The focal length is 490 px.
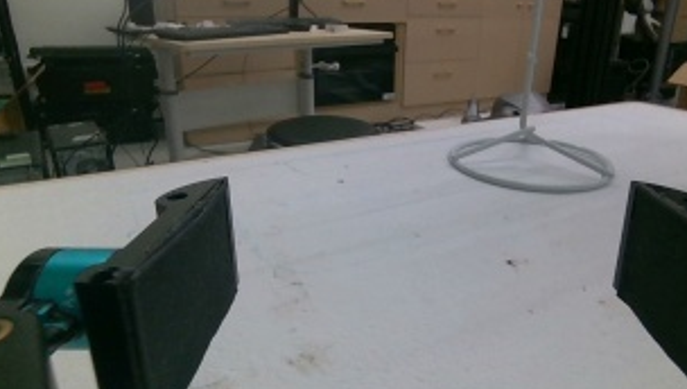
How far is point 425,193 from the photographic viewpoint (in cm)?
38.9

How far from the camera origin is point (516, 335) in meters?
0.216

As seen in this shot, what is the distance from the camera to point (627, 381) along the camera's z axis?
188 millimetres

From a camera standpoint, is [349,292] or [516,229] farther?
[516,229]

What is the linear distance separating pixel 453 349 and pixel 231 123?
1817 millimetres

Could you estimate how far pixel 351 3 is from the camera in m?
2.156

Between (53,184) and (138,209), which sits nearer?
(138,209)

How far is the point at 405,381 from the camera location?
191 millimetres

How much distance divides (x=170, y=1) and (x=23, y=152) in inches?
27.32

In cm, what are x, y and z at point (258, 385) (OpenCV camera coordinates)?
(-3.2, 7.2, 18.9)

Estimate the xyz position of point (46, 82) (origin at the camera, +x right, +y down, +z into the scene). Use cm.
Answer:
(-126.7, -48.0, 216.8)

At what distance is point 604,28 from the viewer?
1.651 metres

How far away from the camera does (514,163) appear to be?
46.8 centimetres

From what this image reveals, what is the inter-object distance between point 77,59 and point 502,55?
212.6 cm

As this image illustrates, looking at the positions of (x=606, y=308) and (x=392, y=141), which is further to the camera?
(x=392, y=141)

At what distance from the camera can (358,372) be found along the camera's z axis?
196 millimetres

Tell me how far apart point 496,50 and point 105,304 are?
2889 millimetres

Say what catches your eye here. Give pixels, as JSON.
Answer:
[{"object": "white wire rack", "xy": [529, 161]}]
